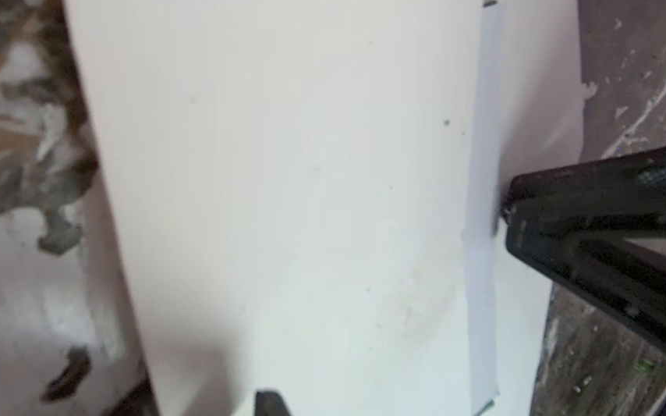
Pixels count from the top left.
Checking: how far is the point at (577, 216) from the point at (332, 114), in centimeters?
=> 8.3 centimetres
How far would I have to move to get from the point at (603, 176) to the point at (276, 178) in a straight line, in centimeters?
=> 9.8 centimetres
Tell which is farther away: the point at (332, 114) or the point at (577, 216).
=> the point at (577, 216)
Could you figure out which of the point at (603, 176) and the point at (180, 164) is farther away?
=> the point at (603, 176)
If I'm looking through this camera, how far away is the point at (544, 77), in centimeters?
=> 16.4 centimetres
